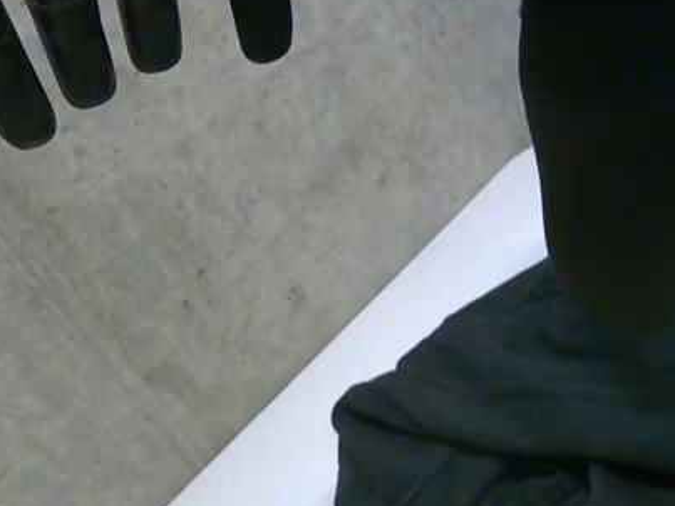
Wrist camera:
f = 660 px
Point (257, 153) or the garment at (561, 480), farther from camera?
point (257, 153)
